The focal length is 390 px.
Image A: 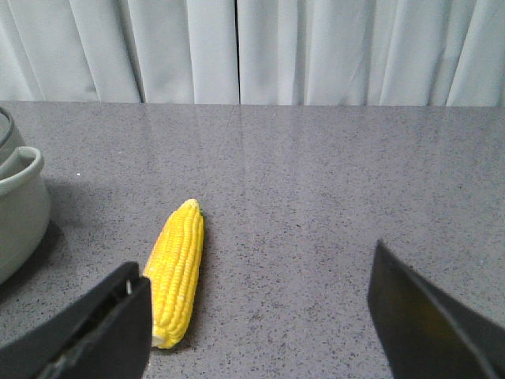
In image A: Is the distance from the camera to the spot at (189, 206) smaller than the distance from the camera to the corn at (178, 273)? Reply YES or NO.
NO
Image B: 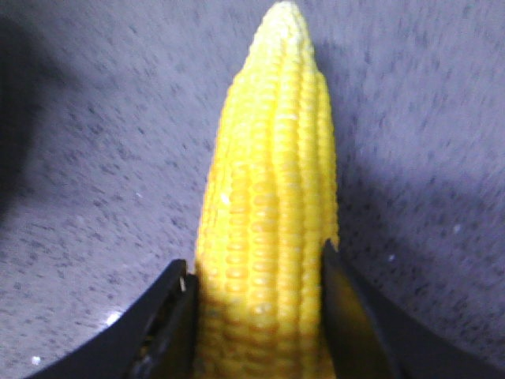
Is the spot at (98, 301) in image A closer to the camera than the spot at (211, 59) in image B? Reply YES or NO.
YES
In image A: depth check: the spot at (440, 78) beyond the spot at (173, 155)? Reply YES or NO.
YES
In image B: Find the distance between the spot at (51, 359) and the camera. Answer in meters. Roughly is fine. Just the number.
0.18
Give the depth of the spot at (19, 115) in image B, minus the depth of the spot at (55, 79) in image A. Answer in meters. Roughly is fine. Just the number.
-0.55
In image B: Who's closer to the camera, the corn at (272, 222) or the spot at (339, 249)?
corn at (272, 222)
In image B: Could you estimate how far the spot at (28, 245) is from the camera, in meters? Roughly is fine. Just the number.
0.20
